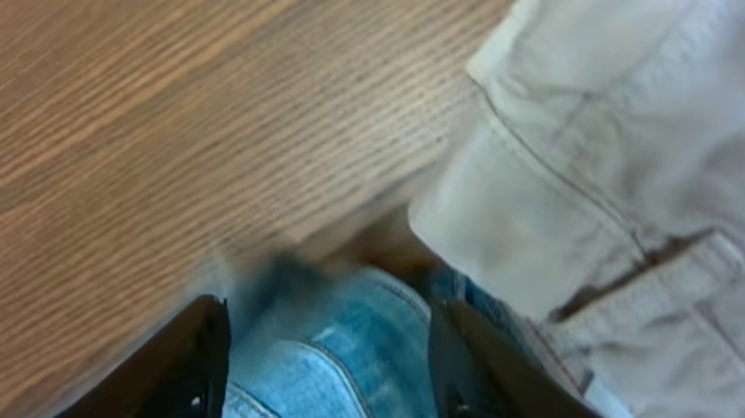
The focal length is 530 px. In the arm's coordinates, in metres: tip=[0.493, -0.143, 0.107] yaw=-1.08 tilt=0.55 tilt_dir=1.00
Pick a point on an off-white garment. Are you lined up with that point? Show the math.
Off-white garment: at (637, 203)
Spot straight below the gripper: (412, 234)
Error right in the picture ≈ 0.064 m
Error up in the picture ≈ 0.019 m
Picture right, in the arm's axes = (cos(yaw), sin(yaw)) = (cos(-1.08), sin(-1.08)) = (0.471, -0.882)
Picture up, in the arm's axes = (-sin(yaw), cos(yaw)) = (0.882, 0.471)
Move = error right × picture right + error up × picture up = 0.064 × (0.471, -0.882) + 0.019 × (0.882, 0.471) = (0.047, -0.047) m
Target = tip + move = (0.493, -0.143) + (0.047, -0.047) = (0.540, -0.190) m
Distance to move = √(0.047² + (-0.047)²) = 0.066 m
Lined up (within 0.02 m)? 0.066 ≥ 0.02, so no
